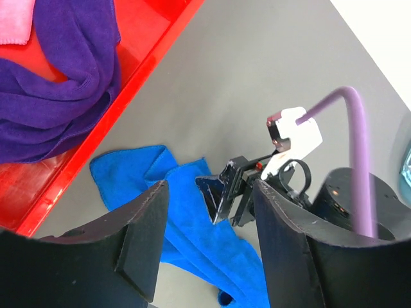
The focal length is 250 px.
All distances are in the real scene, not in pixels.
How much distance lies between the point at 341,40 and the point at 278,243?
0.622 meters

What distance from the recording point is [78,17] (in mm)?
298

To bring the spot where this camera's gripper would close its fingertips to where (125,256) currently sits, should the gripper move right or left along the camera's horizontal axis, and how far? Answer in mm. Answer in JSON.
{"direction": "left", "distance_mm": 27}

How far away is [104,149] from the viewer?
0.336 m

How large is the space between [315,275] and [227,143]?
363mm

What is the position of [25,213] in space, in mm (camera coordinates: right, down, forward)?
(-215, 70, 291)

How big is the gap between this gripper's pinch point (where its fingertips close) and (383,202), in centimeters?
13.7

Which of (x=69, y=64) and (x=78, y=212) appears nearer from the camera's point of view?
(x=69, y=64)

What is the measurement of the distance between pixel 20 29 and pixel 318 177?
53.6 centimetres

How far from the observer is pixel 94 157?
0.331m

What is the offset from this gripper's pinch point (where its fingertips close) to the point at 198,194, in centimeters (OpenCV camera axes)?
(-1.7, 4.3, 24.0)

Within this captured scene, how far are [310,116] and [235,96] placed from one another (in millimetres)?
191

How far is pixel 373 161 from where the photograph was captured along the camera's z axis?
59.6cm

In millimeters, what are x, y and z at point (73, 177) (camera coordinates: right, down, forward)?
(-136, 23, 251)

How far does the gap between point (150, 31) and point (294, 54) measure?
0.962 ft

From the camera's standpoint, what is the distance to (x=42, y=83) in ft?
0.919

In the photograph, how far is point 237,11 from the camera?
44.5 cm

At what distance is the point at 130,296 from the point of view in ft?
0.277

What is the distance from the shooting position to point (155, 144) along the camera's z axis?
0.368 metres

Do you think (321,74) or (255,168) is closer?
(255,168)

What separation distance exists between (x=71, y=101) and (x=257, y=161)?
0.217 metres

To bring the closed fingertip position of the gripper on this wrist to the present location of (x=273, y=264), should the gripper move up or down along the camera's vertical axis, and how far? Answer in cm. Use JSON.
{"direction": "down", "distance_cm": 2.7}

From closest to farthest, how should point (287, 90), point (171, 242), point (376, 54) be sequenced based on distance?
point (171, 242) < point (287, 90) < point (376, 54)

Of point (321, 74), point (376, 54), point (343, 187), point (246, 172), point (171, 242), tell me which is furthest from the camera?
point (376, 54)

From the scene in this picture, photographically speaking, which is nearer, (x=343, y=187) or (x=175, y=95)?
(x=343, y=187)

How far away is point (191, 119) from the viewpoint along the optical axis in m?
0.395

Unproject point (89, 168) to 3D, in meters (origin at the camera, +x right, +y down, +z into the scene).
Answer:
(-0.157, 0.018, 0.328)
